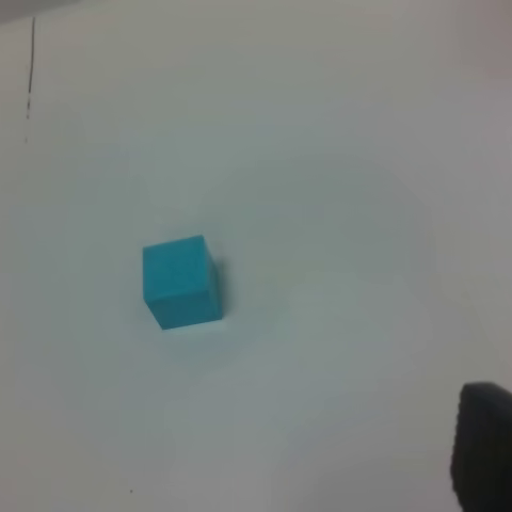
distance camera the cyan-blue block at (181, 296)
Tell me briefly.
Answer:
Around 36.4 cm.
